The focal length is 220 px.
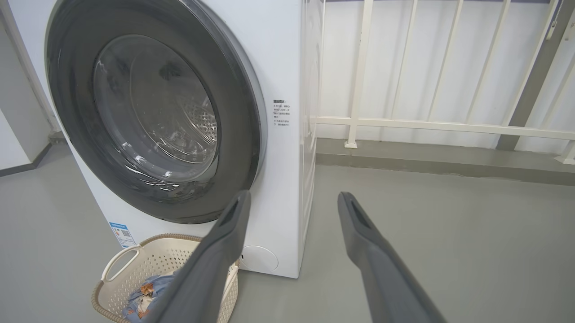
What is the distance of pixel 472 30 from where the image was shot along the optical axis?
0.939 m

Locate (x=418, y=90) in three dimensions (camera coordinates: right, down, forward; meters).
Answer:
(0.665, -0.358, 1.090)

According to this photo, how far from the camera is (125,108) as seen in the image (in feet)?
1.623

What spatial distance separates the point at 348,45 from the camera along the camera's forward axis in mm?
1052

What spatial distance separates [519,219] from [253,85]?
109.0 centimetres

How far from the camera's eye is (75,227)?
2.653 ft

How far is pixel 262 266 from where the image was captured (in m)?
0.583

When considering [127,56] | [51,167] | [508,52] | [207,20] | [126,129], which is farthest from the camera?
[51,167]

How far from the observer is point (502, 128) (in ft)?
3.407

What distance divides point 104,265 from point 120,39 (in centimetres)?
65.2

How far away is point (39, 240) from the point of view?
745 millimetres

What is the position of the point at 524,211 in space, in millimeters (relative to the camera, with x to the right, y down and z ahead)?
(951, 194, 829)

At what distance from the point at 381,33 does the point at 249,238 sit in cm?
107.6

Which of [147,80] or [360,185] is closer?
[147,80]

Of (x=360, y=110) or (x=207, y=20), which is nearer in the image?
(x=207, y=20)

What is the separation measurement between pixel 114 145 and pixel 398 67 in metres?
1.183

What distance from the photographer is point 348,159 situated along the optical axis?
1.156 meters

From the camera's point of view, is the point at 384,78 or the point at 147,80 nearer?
the point at 147,80

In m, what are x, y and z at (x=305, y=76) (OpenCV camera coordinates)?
(0.033, -0.146, 0.377)

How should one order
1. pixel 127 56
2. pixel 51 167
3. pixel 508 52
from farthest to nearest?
pixel 51 167 > pixel 508 52 > pixel 127 56

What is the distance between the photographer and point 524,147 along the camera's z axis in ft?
3.704

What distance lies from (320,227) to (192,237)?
428 millimetres

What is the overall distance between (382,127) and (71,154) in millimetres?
1975
